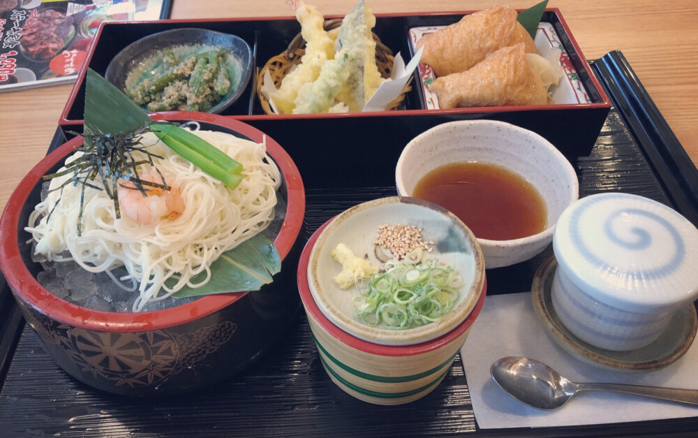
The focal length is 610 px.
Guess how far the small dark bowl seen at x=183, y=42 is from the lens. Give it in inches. It's roughly 17.5 inches from the lens.
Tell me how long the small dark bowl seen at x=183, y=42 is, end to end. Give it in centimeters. I make the small dark bowl seen at x=183, y=42 about 9.8 centimeters.
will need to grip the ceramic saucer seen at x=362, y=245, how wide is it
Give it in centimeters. About 8.1 centimeters.
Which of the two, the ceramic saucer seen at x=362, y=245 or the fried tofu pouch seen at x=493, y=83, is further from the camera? The fried tofu pouch sits farther back.
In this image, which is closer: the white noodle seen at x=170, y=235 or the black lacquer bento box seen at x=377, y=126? The nearer one is the white noodle.
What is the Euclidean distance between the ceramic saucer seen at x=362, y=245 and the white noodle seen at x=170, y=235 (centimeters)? ~9.1 centimeters
